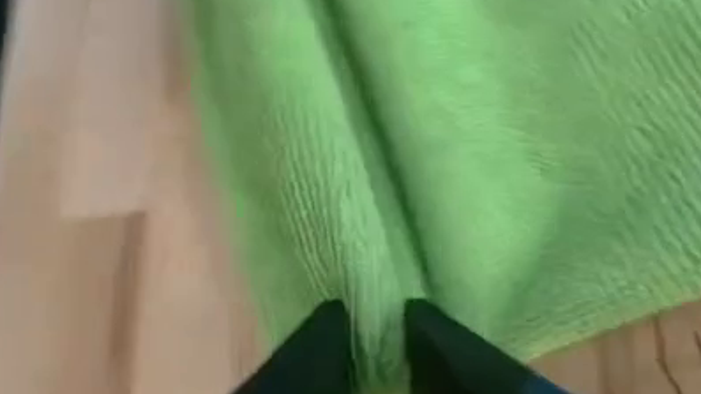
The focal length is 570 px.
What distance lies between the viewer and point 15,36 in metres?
0.233

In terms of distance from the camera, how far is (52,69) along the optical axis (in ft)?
0.704

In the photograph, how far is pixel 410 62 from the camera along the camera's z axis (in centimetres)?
13.4

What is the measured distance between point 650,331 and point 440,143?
5.4 centimetres

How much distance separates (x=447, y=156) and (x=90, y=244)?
123 mm

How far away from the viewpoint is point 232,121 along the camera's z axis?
0.150 meters

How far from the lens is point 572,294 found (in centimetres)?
10.7

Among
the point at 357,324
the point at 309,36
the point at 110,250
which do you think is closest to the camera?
the point at 357,324

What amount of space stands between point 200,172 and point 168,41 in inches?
2.00

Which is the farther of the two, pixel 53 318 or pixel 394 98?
pixel 53 318

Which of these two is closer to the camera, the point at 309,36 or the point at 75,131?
the point at 309,36

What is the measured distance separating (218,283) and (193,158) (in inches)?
1.58

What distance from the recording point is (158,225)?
17.0 cm

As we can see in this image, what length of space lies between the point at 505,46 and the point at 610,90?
24 mm

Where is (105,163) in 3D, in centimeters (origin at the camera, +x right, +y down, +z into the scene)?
(-8.3, -1.1, 18.8)

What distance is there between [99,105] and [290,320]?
0.118 m

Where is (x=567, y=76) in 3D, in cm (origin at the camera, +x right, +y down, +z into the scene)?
(4.4, -2.4, 12.1)

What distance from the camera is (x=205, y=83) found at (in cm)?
16.4

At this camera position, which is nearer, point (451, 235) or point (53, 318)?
point (451, 235)

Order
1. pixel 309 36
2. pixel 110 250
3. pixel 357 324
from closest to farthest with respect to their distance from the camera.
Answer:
pixel 357 324
pixel 309 36
pixel 110 250

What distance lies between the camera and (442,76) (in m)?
0.131

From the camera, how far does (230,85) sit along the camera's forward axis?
0.151m

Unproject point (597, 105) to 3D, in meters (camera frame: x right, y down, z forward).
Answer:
(0.048, -0.018, 0.116)
